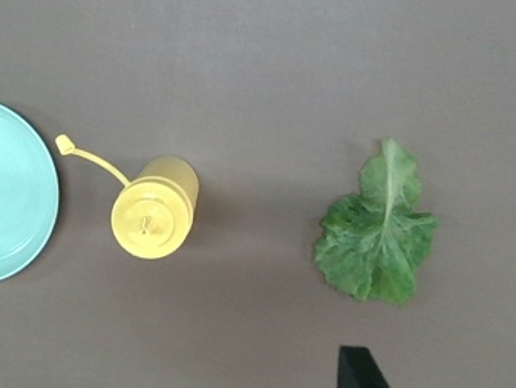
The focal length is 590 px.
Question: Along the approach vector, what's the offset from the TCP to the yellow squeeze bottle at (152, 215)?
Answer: Estimated 288 millimeters.

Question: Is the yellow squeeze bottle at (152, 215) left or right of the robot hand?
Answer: For the yellow squeeze bottle at (152, 215), it's left.

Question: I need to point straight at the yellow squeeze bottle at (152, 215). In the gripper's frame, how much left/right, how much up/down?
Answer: Move 30 millimeters to the left and 27 millimeters down.

